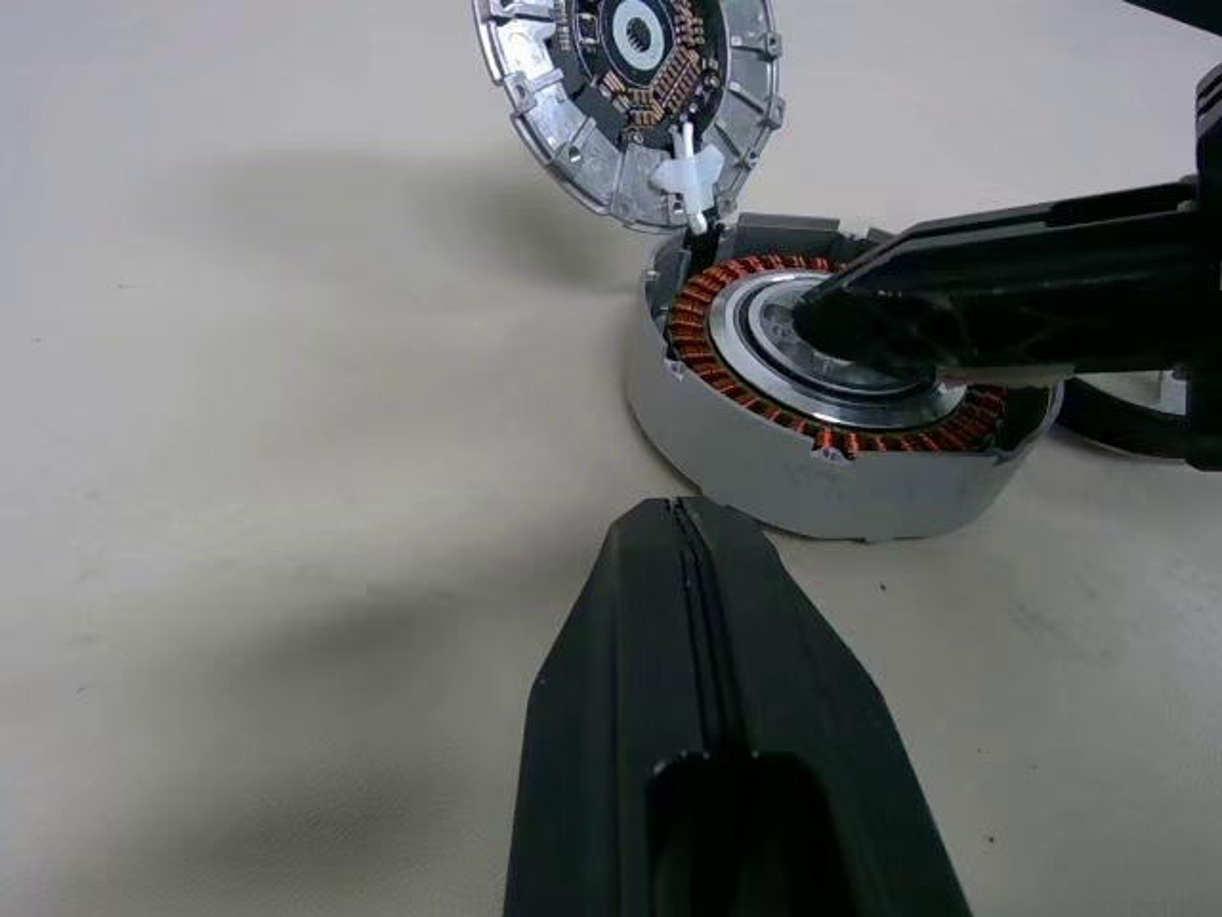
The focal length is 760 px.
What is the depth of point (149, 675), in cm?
11.9
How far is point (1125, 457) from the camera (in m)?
0.19
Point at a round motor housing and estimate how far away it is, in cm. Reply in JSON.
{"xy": [881, 467], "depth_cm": 13.9}
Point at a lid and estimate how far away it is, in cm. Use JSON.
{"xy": [646, 104], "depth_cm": 18.0}
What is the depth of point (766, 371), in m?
0.16
